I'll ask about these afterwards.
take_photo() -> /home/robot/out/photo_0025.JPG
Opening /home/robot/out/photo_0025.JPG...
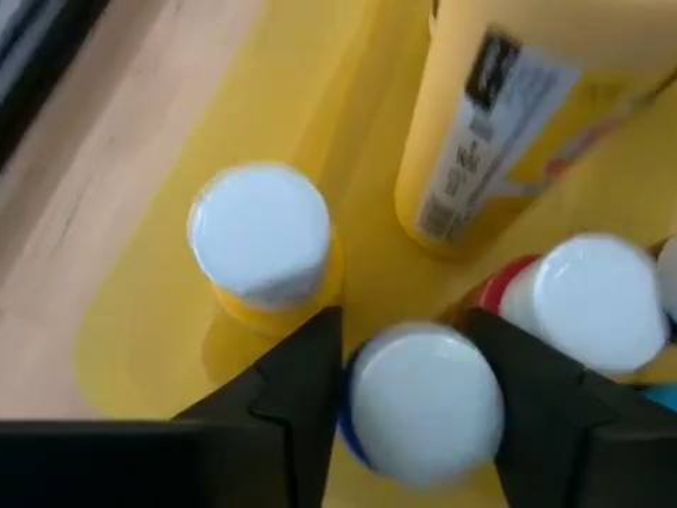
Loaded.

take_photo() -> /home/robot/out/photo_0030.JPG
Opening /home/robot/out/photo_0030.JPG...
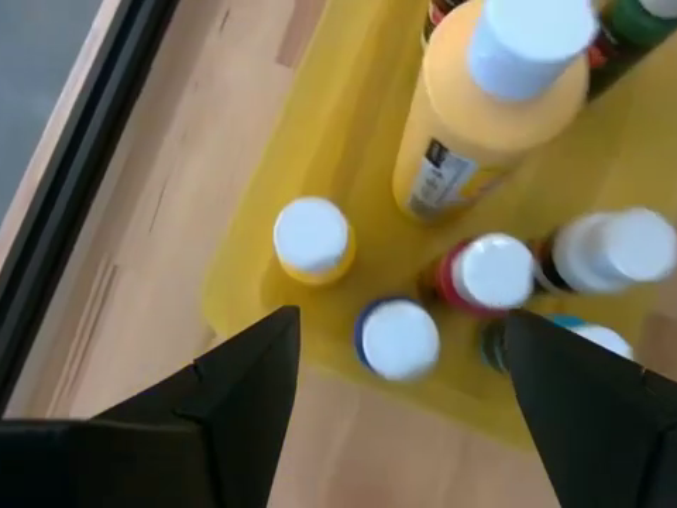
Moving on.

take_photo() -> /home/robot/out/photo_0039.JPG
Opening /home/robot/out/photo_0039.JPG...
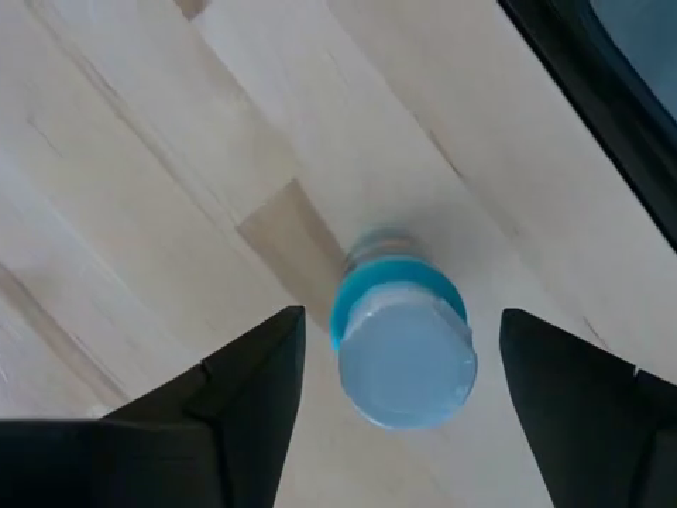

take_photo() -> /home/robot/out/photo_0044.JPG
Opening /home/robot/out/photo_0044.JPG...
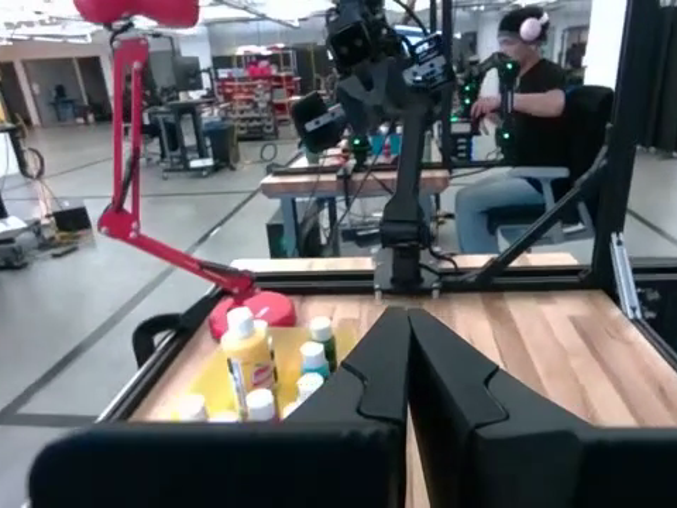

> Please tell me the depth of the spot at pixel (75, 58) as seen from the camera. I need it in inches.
223.5 inches
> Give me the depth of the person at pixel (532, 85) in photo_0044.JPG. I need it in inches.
81.7 inches
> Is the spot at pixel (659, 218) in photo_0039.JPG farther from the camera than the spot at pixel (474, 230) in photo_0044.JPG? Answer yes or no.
No
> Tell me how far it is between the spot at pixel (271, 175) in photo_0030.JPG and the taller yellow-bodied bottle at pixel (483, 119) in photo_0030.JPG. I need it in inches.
6.5 inches
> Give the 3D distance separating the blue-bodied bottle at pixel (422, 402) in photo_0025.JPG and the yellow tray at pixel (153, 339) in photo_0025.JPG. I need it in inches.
5.3 inches
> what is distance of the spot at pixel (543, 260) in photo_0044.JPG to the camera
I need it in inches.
36.8 inches
